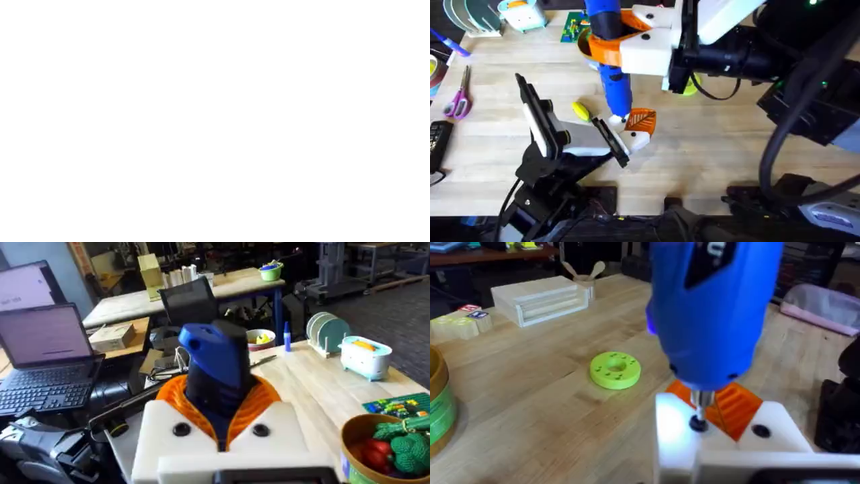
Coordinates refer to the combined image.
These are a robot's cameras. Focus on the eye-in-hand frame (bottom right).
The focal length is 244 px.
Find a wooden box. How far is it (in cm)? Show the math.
Pixel: (540, 302)
Opposite edges: (495, 309), (588, 293)
Size in the image = sqrt((588 - 495)^2 + (309 - 293)^2) = 94 px
Actual size: about 22.1 cm
Distance = focal length * actual size / size in the image = 244 * 22.1 / 94 = 57.4 cm
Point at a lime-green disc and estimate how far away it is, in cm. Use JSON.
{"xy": [614, 369], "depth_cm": 45.0}
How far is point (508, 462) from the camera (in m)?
0.293
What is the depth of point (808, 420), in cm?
41.9
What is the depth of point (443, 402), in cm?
27.3
